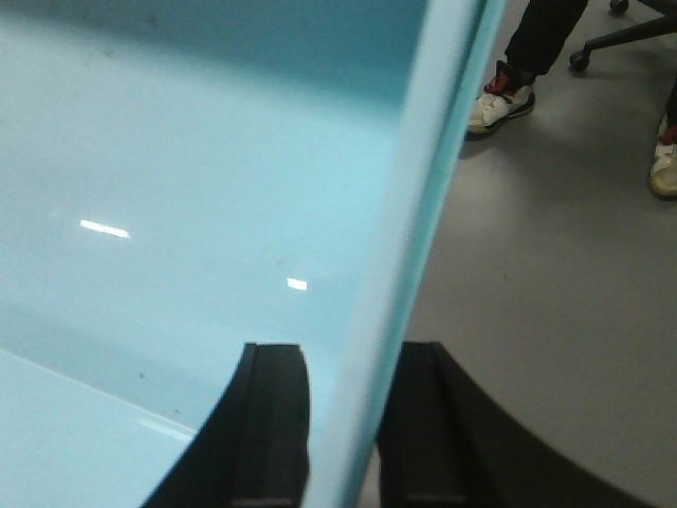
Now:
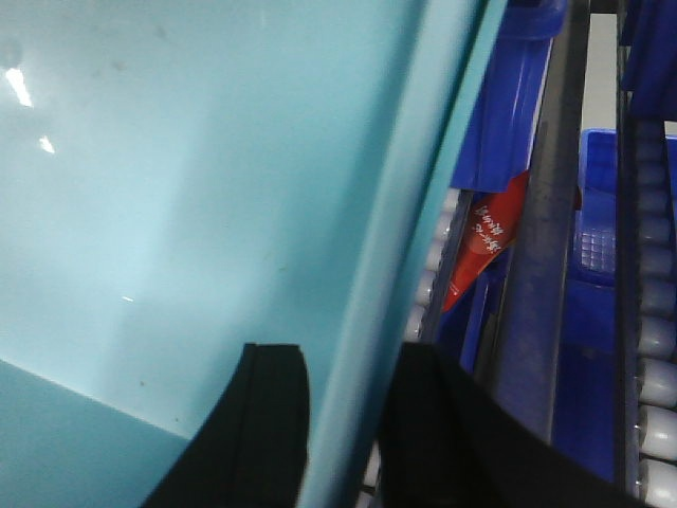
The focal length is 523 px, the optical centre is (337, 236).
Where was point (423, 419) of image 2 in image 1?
[425, 422]
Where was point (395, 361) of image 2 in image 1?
[396, 362]
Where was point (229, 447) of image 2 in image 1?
on the gripper
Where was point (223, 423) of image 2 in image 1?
on the gripper
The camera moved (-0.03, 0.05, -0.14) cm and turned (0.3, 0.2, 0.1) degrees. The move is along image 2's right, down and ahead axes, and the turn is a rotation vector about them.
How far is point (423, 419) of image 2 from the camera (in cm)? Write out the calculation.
In image 1: (425, 422)
Lens distortion: small
With the camera's turn undone = (425, 422) rotated by (-0.3, -0.2, -0.1) degrees = (424, 425)
Disparity in y = 425 - 419 = 6 px, too small to triangulate
Estimated depth: about 8.8 cm
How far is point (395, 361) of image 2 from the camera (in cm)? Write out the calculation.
In image 1: (396, 362)
Lens distortion: small
With the camera's turn undone = (396, 362) rotated by (-0.3, -0.2, -0.1) degrees = (394, 365)
Disparity in y = 365 - 361 = 4 px, too small to triangulate
Estimated depth: about 10.2 cm
